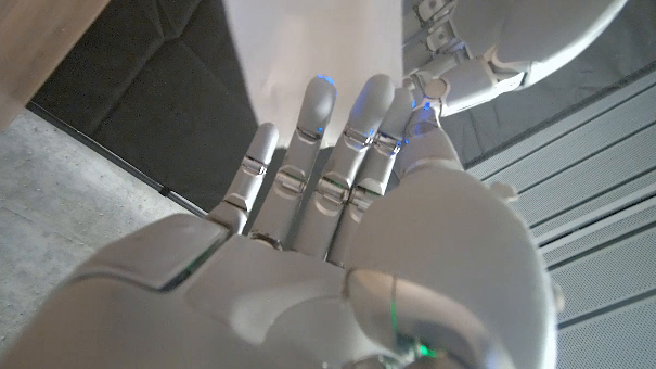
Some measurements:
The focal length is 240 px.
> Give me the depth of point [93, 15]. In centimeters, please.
45.9 centimeters.
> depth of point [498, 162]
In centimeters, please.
140.7 centimeters.
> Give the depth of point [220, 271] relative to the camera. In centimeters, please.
6.0 centimeters.
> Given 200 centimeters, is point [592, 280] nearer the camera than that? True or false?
True.
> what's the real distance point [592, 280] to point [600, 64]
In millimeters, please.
853 millimeters.
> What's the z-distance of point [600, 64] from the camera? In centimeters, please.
62.9 centimeters.
